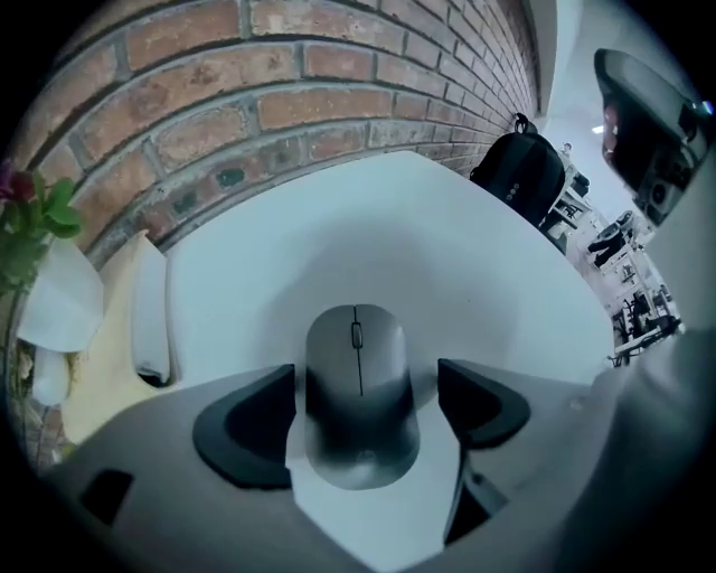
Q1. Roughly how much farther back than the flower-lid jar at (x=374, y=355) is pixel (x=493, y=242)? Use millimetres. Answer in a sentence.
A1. I can't see the flower-lid jar here.

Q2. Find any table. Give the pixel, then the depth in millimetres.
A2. (x=446, y=259), 159 mm

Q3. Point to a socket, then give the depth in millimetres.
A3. I don't see the socket anywhere in the frame.

